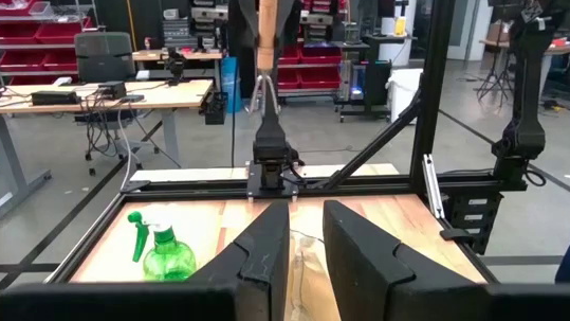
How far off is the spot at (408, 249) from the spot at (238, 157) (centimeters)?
Roughly 310.2 centimeters in a straight line.

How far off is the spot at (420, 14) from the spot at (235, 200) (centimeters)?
Roughly 494.1 centimeters in a straight line.

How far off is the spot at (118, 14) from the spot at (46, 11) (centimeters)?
Roughly 86.5 centimeters in a straight line.

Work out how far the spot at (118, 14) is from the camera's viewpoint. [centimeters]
Its depth is about 453.1 centimeters.

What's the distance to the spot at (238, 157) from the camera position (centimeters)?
That's 314.0 centimeters.

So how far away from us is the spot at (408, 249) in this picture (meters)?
About 0.072 meters.

